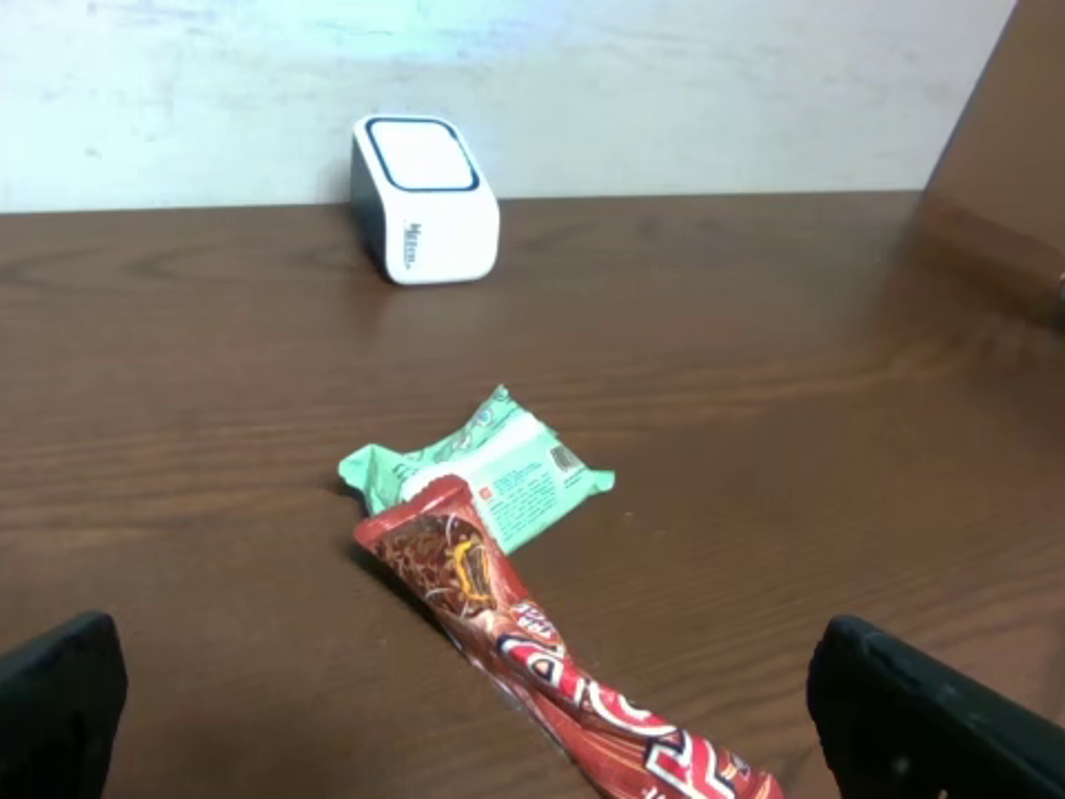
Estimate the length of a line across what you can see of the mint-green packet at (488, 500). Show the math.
True size ≈ 6.2 cm
Edges: (457, 432), (511, 551)
Size in pixels = √((511 − 457)² + (551 − 432)²) = 131 px
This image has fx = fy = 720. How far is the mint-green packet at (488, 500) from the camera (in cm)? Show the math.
Distance from the camera = focal length × true size / size in pixels = 720 × 6.2 / 131 = 34.1 cm
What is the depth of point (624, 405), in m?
0.45
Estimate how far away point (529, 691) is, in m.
0.26
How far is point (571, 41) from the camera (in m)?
0.64
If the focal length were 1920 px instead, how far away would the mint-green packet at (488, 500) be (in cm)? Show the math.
Distance from the camera = focal length × true size / size in pixels = 1920 × 6.2 / 131 = 90.9 cm
